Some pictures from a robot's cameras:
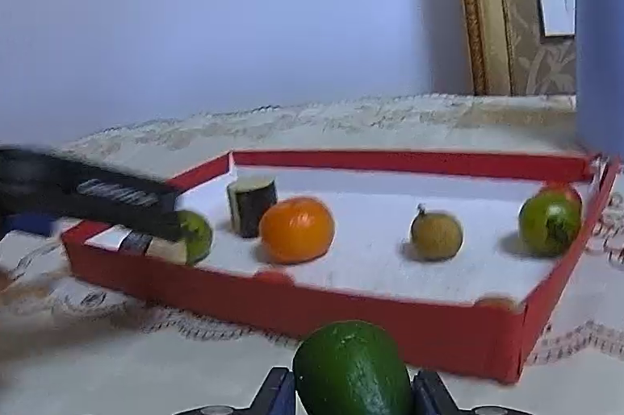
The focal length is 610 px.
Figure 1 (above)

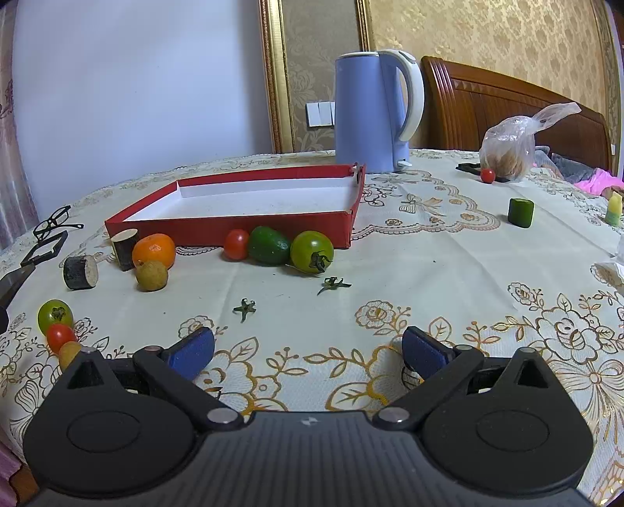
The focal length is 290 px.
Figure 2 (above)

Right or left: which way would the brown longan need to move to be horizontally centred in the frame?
Right
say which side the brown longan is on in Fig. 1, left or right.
Right
